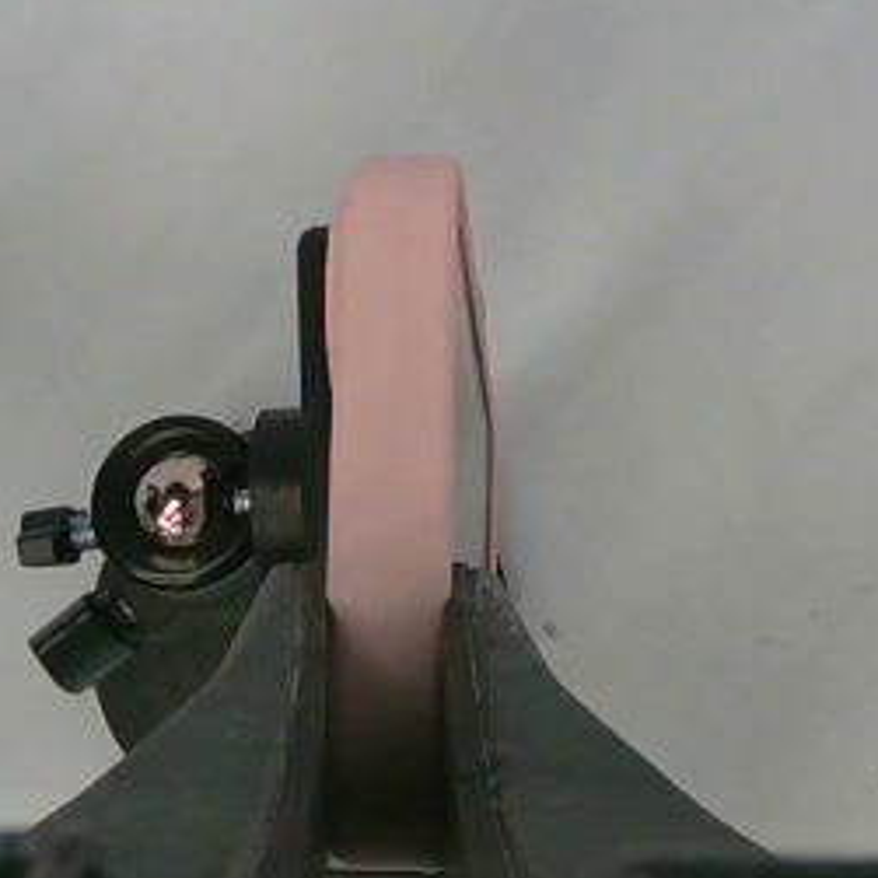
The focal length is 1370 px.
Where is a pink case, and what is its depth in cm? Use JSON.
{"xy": [400, 257], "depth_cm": 13.9}
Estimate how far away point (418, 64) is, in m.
0.415
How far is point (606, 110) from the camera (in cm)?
40.8
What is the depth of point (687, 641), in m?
0.367
